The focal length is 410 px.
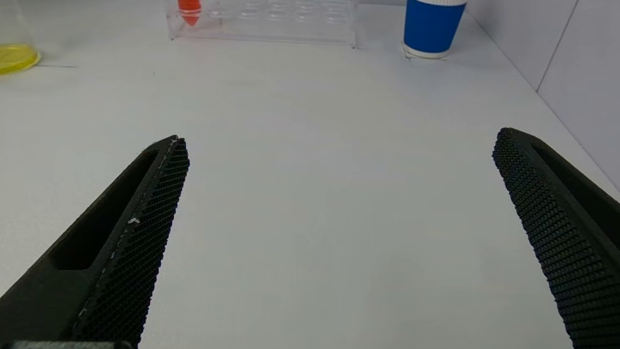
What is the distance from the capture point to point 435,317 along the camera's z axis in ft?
0.774

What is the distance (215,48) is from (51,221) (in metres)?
0.293

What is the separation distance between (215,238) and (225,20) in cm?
35.9

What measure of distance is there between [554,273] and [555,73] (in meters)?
0.396

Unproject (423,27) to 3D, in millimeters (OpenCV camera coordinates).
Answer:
(134, -173, 474)

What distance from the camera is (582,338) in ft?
0.278

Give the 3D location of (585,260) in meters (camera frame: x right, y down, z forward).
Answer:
(0.056, 0.017, 0.084)

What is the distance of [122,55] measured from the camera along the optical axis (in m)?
0.468

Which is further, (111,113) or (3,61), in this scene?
(3,61)

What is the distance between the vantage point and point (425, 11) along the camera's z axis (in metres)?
0.461

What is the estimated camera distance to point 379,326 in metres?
0.230

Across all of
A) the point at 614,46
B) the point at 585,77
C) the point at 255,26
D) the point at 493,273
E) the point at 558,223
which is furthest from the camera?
the point at 255,26

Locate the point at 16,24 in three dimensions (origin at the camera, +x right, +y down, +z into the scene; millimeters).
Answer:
(-302, -154, 413)

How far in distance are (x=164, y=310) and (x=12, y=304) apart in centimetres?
17.2

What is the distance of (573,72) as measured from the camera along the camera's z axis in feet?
1.276

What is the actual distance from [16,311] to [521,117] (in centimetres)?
43.4

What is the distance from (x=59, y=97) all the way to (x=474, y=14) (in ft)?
1.876

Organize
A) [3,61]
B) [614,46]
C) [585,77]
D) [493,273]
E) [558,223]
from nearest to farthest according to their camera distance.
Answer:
[558,223], [493,273], [614,46], [585,77], [3,61]

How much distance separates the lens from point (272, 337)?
0.222 metres

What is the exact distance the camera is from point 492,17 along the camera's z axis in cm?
55.8

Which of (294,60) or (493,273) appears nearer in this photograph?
(493,273)

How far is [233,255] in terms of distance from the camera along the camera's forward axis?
262mm
